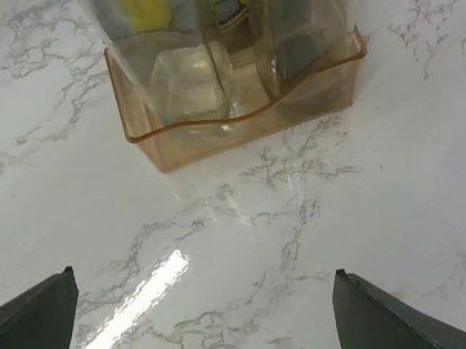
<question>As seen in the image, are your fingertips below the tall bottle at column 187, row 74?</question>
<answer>yes</answer>
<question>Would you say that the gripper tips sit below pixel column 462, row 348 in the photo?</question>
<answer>no</answer>
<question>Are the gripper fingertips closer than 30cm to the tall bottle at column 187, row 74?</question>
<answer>yes</answer>
